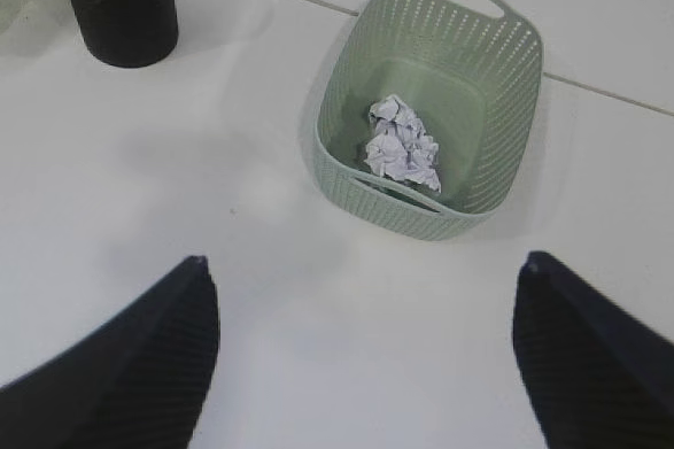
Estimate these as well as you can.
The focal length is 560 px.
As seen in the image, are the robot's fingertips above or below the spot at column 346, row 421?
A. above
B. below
A. above
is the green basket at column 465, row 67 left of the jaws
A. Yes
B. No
B. No
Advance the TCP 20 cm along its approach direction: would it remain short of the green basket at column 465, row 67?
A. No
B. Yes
B. Yes
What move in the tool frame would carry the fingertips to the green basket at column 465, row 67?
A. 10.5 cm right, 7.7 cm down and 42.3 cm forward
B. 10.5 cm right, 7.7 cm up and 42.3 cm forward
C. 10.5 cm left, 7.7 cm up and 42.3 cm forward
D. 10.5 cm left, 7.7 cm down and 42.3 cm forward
A. 10.5 cm right, 7.7 cm down and 42.3 cm forward
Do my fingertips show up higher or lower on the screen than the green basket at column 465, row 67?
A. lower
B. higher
A. lower
